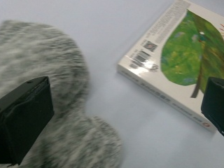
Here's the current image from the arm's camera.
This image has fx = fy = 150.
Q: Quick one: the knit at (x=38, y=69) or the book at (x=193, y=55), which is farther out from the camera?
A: the book
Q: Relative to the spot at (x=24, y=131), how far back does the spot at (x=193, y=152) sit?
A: 8.9 cm
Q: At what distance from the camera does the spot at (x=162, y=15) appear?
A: 22.5 cm
